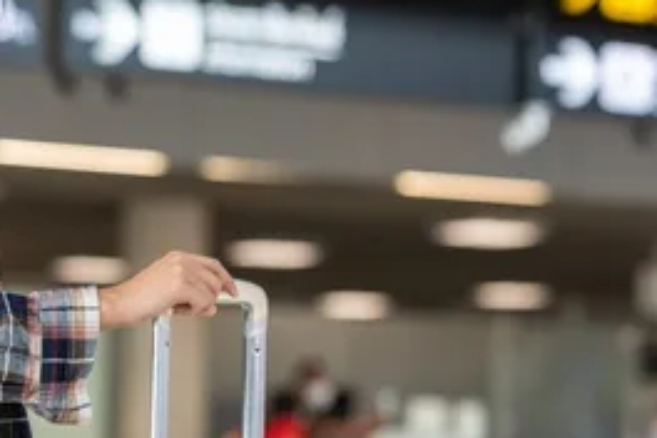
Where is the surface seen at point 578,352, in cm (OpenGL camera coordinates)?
(181, -96, -1926)

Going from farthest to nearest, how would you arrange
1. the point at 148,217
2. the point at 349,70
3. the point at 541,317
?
the point at 541,317 → the point at 148,217 → the point at 349,70

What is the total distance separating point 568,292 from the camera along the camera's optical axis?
26.1 meters

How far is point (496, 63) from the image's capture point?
10259 mm

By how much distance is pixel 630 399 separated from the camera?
62.0 ft

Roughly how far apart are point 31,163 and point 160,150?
90 centimetres

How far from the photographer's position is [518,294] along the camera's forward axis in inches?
1042

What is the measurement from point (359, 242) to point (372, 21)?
34.8 ft

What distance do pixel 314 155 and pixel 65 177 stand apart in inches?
80.9

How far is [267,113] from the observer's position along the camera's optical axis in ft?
44.7

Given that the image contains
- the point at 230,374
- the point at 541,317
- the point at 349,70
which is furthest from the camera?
the point at 541,317

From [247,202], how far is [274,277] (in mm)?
7966

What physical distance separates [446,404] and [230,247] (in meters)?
2.12

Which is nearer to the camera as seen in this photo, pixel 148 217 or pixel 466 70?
pixel 466 70

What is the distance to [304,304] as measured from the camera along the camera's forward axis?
27786 mm

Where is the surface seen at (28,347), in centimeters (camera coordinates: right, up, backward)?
(-26, -11, -226)

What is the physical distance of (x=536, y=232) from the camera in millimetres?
18642

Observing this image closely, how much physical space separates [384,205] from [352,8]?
6324 mm

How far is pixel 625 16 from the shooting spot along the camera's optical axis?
409 inches

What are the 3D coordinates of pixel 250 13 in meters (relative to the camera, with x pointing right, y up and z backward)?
(-0.29, 0.76, -9.83)

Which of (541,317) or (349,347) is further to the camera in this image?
(541,317)

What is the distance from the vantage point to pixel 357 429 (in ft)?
48.5

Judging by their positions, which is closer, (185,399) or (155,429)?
(155,429)
